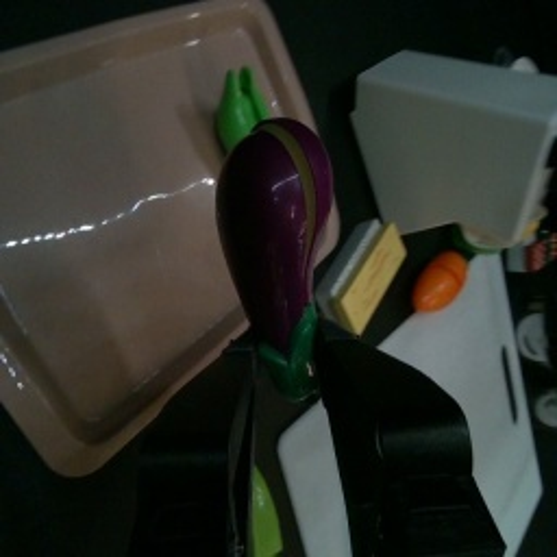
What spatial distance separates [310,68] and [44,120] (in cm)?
18.5

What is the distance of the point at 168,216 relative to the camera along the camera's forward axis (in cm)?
20.0

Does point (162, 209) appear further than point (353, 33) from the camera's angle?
No

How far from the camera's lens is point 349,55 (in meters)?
0.29

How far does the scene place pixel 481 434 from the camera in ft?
1.23

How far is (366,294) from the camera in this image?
244 mm

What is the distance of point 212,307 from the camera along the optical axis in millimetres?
212

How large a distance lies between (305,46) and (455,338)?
26.2 cm

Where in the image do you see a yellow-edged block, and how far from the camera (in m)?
(364,277), 0.244 m

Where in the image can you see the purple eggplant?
(279, 214)

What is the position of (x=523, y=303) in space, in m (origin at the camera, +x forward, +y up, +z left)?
(0.452, -0.022, -0.327)

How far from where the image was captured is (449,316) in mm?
350

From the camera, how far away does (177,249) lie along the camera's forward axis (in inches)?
7.94

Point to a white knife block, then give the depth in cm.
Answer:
(447,142), 23.5 cm

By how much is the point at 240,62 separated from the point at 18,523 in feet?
0.76

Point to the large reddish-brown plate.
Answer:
[98,240]

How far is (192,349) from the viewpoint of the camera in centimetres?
20.3

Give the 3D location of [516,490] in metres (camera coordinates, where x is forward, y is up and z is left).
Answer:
(0.414, -0.192, -0.291)

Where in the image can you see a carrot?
(442,279)

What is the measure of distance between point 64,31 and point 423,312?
300 mm

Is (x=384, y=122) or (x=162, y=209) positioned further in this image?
(x=384, y=122)

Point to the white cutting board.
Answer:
[468, 414]
